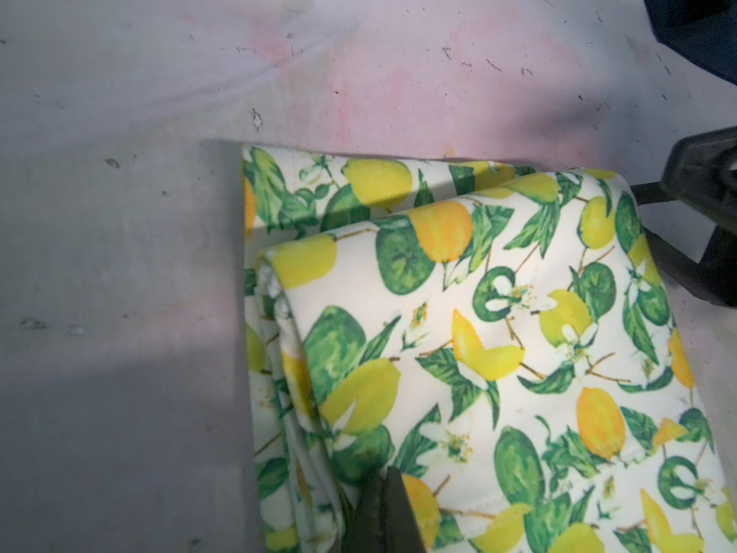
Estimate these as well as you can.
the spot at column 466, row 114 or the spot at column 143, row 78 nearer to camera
That's the spot at column 143, row 78.

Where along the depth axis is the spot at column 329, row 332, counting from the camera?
Somewhere near 84 mm.

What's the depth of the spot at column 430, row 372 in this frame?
Close to 95 mm.

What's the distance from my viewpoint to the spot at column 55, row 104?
That's 96 mm.

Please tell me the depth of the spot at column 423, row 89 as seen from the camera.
That's 145 mm.

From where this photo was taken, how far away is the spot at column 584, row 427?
I'd estimate 114 mm.

